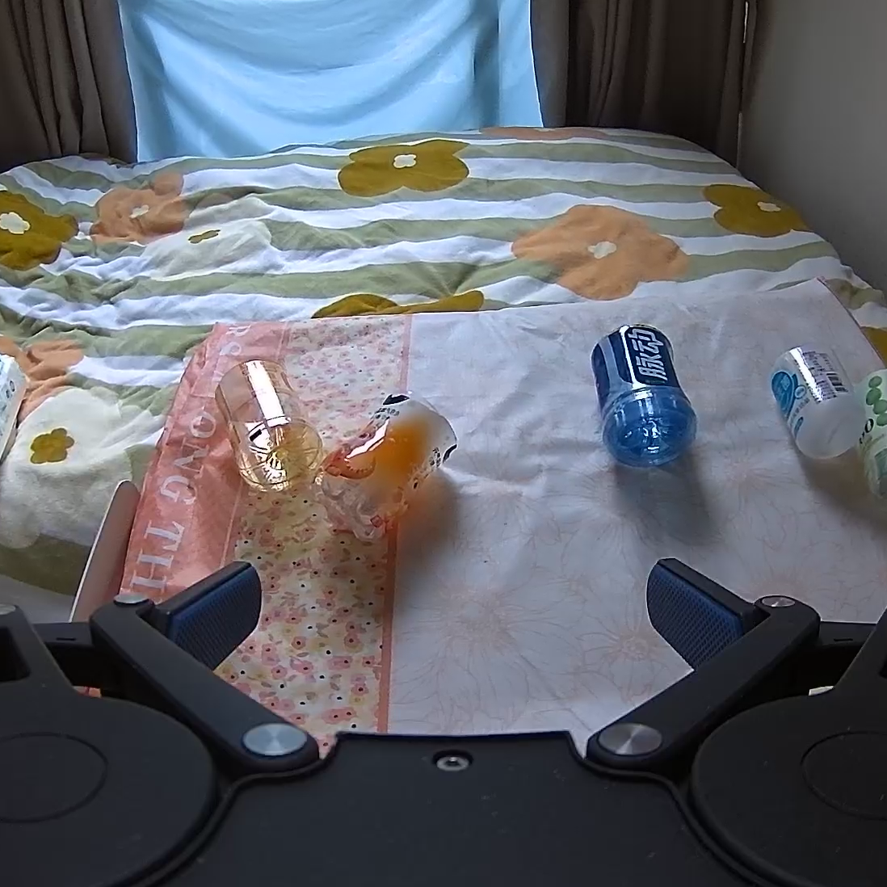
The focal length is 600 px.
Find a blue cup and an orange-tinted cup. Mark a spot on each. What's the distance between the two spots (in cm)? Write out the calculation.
Blue cup: at (644, 397), depth ≈ 38.0 cm
Orange-tinted cup: at (389, 467), depth ≈ 35.3 cm
Difference in the image plane ≈ 16.7 cm
Depth difference = 38.0 - 35.3 = 2.7 cm
Distance = sqrt(difference in the image plane^2 + depth difference^2) = sqrt(16.7^2 + 2.7^2) = 16.9 cm
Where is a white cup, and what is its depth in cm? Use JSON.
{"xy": [811, 402], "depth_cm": 38.3}
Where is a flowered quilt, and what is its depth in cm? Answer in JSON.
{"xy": [384, 224], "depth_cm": 100.8}
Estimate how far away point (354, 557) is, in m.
0.372
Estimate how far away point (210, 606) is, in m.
0.114
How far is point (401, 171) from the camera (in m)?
1.122
